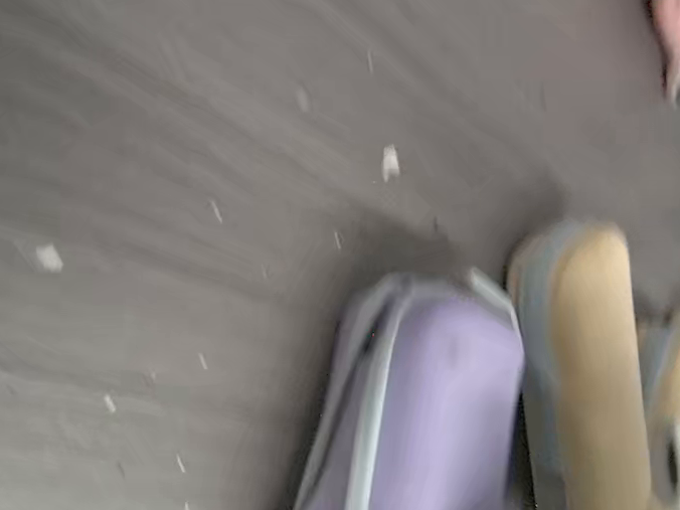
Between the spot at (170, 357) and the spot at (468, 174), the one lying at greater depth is the spot at (468, 174).
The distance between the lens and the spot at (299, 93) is 25.6cm.
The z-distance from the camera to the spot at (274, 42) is 24.6cm.
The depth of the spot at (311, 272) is 26.3cm.
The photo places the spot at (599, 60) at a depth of 43.9cm.
